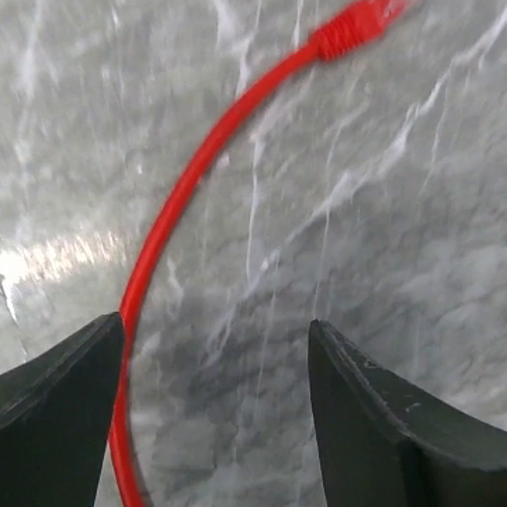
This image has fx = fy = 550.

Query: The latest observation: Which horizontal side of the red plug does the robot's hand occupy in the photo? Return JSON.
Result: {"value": "left"}
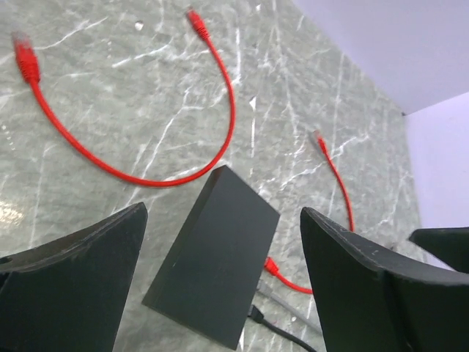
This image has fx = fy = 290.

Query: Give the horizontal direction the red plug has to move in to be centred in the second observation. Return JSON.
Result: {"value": "right"}
